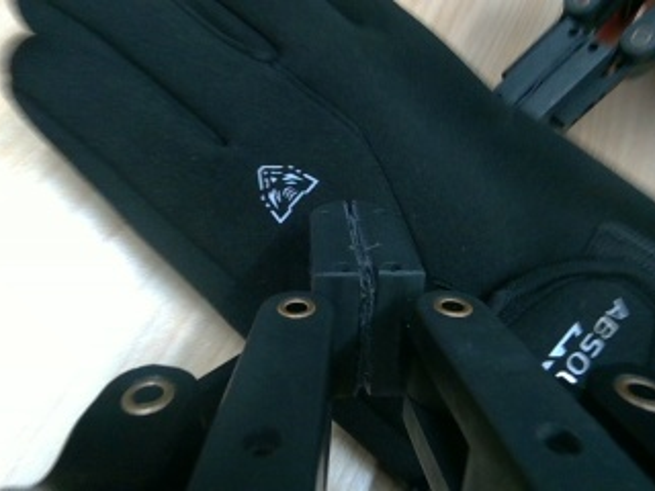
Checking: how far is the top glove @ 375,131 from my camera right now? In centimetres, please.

I'd estimate 12.0 centimetres.

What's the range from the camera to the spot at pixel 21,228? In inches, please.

Around 4.6 inches.

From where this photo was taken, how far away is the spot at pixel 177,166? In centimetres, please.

Maybe 11.0 centimetres.

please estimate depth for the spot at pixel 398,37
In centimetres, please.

Roughly 13.9 centimetres.

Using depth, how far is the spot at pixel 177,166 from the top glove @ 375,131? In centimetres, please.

It comes to 5.2 centimetres.

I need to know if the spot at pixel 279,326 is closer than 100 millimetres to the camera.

yes

